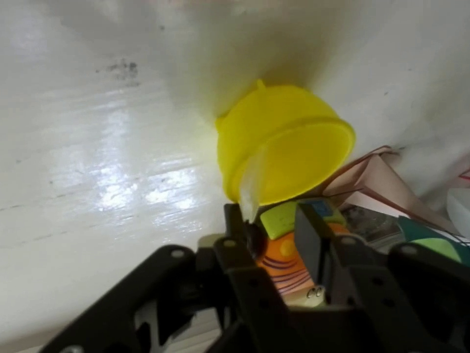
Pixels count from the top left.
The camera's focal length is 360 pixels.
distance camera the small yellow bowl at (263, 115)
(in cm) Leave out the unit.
13.5
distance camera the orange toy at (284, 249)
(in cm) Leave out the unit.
24.9
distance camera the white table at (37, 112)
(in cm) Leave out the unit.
12.7
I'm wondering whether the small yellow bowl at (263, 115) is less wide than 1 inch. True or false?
false
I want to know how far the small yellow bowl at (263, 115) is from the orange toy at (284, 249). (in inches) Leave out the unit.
5.5
